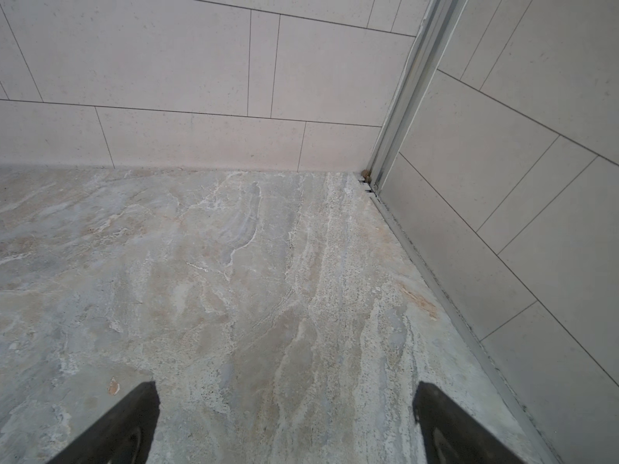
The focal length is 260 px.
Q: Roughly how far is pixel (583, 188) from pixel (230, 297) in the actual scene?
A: About 13.7 in
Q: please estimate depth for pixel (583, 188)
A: About 10.3 in
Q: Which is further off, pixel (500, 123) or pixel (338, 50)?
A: Pixel (338, 50)
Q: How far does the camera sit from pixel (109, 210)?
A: About 12.7 in
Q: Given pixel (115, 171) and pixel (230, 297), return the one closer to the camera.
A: Pixel (230, 297)
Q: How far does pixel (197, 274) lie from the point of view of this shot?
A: About 11.0 in
